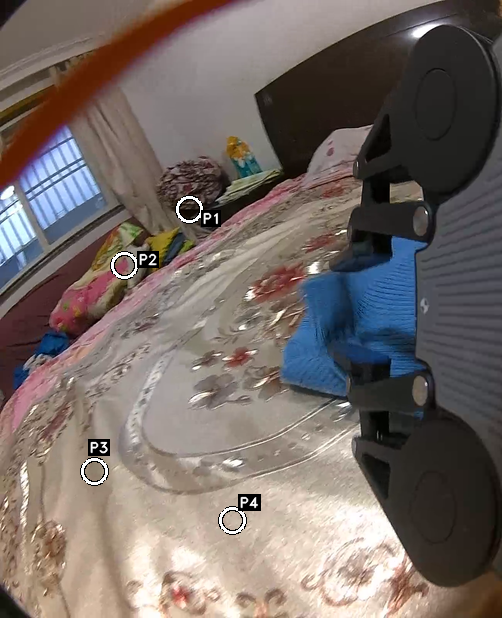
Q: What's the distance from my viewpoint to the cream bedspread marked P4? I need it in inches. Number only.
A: 5.3
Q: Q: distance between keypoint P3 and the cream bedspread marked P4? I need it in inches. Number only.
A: 7.3
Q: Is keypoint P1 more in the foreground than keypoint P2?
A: No.
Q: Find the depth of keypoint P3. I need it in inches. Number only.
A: 8.7
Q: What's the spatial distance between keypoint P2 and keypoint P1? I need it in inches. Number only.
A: 29.1
